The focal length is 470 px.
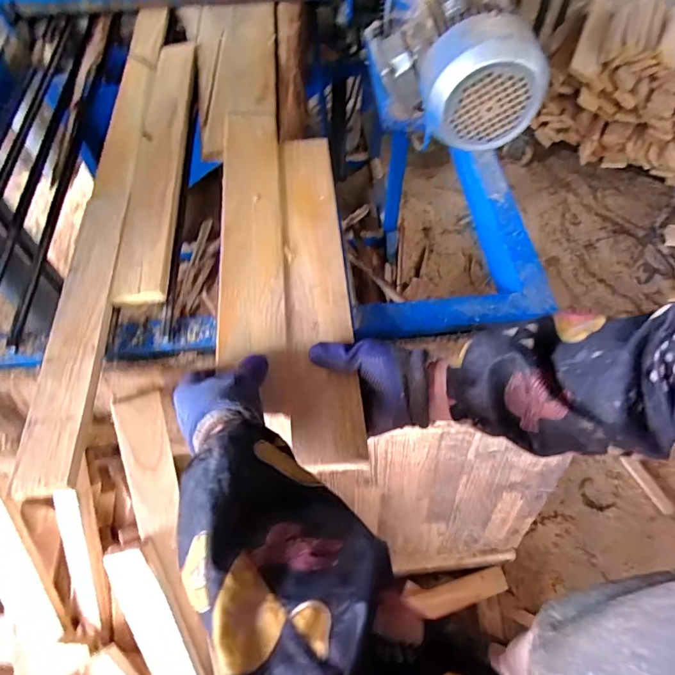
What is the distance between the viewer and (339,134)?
172.4cm

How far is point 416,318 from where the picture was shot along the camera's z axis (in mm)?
558

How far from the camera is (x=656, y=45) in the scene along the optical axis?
1551 millimetres

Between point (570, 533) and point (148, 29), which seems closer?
point (148, 29)

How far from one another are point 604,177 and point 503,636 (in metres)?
1.726

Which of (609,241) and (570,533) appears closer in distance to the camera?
(570,533)

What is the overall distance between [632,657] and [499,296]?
420 mm

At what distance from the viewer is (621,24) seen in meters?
1.561

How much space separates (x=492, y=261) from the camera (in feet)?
1.993

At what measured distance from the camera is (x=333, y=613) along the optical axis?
0.219 meters

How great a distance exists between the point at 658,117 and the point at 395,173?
34.80 inches

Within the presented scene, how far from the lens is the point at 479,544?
1017 mm

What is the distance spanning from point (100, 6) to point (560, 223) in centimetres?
154.1

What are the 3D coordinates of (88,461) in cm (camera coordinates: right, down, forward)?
(-32.0, 15.9, 60.9)

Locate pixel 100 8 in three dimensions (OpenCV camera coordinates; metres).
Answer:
(-0.427, -0.592, 0.852)

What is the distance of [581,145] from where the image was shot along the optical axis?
1.661m

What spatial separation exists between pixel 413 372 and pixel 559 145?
65.74 inches

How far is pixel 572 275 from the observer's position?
5.363 feet

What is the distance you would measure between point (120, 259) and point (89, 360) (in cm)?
12.9

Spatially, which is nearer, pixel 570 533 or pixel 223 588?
pixel 223 588

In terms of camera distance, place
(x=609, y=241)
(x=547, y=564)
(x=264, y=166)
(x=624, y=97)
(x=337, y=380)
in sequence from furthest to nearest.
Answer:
(x=609, y=241), (x=624, y=97), (x=547, y=564), (x=264, y=166), (x=337, y=380)

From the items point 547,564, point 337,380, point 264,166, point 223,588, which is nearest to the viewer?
point 223,588

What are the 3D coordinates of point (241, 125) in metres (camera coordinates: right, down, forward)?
(-0.143, -0.314, 0.703)
